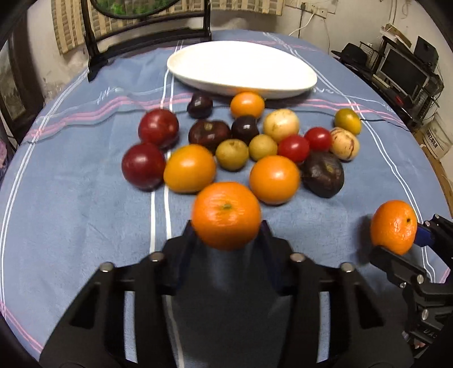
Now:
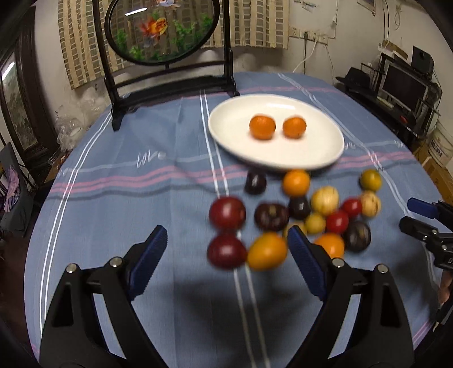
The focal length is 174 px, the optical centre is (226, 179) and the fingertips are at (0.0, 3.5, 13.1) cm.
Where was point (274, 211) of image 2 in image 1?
[210, 126]
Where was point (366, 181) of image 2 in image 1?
[341, 119]
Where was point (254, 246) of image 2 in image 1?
[172, 157]
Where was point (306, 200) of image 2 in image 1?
[255, 122]
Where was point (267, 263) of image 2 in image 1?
[185, 180]
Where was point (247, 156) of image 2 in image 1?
[197, 81]
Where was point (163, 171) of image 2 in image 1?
[115, 101]
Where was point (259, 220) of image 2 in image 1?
[191, 135]
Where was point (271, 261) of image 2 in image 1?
[191, 178]
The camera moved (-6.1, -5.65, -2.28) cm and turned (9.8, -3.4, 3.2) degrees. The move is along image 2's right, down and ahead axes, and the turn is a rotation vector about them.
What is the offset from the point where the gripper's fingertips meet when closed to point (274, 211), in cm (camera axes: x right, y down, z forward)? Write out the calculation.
Match in image 1: (210, 126)
Lens distortion: small
Corrected for the turn = (210, 126) rotated by (-9.8, 3.4, -3.2) degrees = (219, 158)
Parallax in x = 219 - 274 = -55 px
Pixels from centre = 219 - 226 = -7 px
Depth = (focal length × move right - pixels from centre × move ahead) / parallax = (174 × (-6.1) - (-7) × (-2.28)) / (-55) = (-1061.4 - 15.96) / (-55) = -1077.36 / (-55) = 19.6 cm
Right of the camera ≈ 5.6 cm
Down from the camera ≈ 3.6 cm
From the fingertips = (right, down, depth) - fingertips = (5.6, 3.6, 19.6) - (0.0, 3.5, 13.1) = (5.6, 0.1, 6.5) cm
Between the fingers? no
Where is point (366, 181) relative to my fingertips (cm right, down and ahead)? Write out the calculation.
Match in image 1: (341, 119)
Lens distortion: too large to triangulate
Depth ≈ 20.4 cm
Right of the camera ≈ 21.7 cm
Down from the camera ≈ 0.3 cm
From the fingertips = (right, down, depth) - fingertips = (21.7, 0.3, 20.4) - (0.0, 3.5, 13.1) = (21.7, -3.2, 7.3) cm
Between the fingers? no
